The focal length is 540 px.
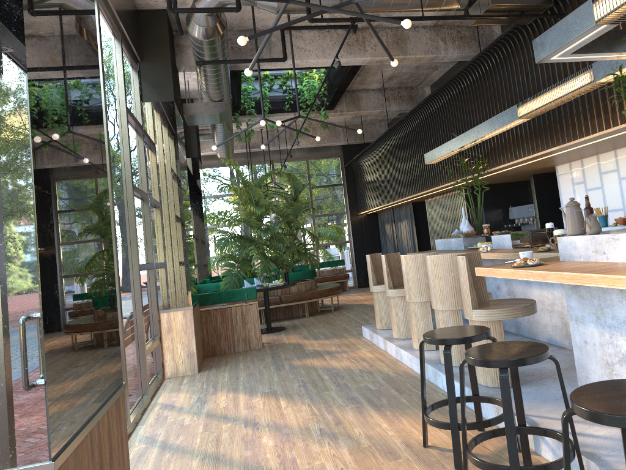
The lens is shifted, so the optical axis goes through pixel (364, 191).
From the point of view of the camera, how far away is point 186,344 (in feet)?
20.9

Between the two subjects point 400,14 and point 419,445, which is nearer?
point 419,445

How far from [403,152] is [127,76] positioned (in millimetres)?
5930

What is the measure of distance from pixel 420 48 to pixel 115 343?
670cm

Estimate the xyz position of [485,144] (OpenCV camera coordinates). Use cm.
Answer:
(164, -64, 734)

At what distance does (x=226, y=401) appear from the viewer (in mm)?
4984

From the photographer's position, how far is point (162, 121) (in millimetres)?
6591

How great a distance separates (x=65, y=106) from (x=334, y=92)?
7.99m

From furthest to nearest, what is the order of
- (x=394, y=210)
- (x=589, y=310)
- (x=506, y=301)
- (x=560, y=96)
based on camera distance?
(x=394, y=210) → (x=560, y=96) → (x=506, y=301) → (x=589, y=310)

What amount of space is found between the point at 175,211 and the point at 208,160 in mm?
8392

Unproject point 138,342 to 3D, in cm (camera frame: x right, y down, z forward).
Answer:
(-221, 148, 531)

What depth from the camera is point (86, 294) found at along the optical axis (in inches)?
84.7

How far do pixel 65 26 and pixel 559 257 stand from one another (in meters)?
3.13

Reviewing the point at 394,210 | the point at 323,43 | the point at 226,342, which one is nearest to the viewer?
the point at 226,342

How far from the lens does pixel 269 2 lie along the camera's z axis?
498cm

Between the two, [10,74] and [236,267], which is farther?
[236,267]

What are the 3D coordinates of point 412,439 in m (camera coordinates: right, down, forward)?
(0.31, 1.62, 3.54)

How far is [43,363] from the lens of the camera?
1.65 m

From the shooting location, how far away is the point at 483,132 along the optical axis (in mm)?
6063

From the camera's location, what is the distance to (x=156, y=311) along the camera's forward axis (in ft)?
20.6

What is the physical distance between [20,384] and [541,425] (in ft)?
8.75

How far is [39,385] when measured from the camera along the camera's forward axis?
5.39 ft
